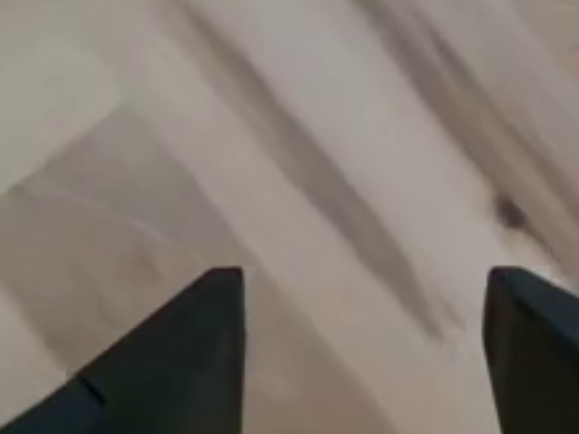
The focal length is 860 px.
Q1. Find the depth of the spot at x=161, y=348.
(A) 26 in
(B) 6 in
(C) 13 in
(D) 3 in
A1. D

Q2. Estimate the camera's range to the spot at x=9, y=14.
(A) 7 in
(B) 4 in
(C) 2 in
(D) 1 in
A2. A

Q3. Checking: how far is the spot at x=161, y=348 from the spot at x=9, y=14?
(A) 1 in
(B) 5 in
(C) 2 in
(D) 3 in
A3. B

